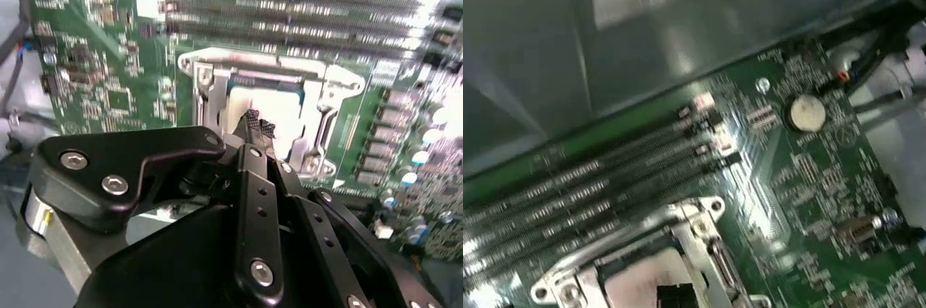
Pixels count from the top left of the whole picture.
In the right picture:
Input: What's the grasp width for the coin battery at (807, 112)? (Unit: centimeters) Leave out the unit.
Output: 2
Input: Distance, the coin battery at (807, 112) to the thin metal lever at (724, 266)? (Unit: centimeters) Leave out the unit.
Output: 9
